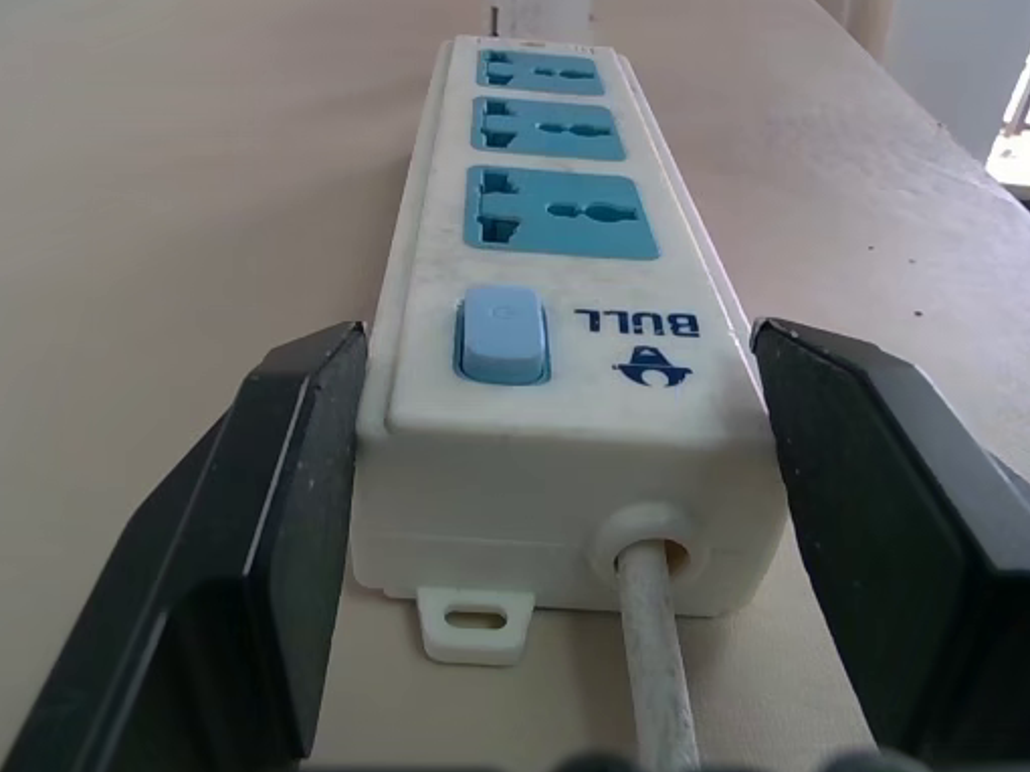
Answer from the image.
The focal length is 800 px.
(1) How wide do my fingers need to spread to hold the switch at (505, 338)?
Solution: 0.4in.
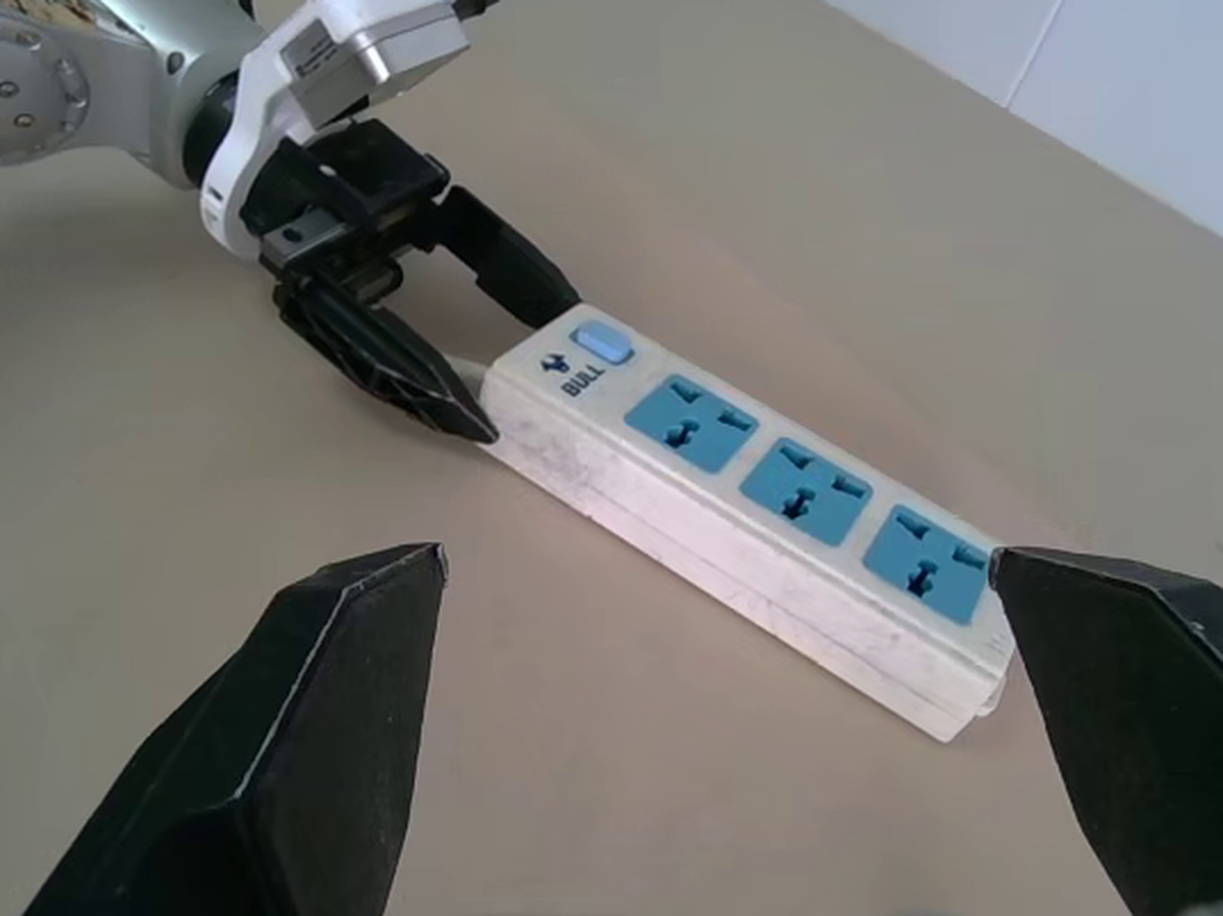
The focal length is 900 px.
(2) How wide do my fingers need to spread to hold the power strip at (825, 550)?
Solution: 2.5in.
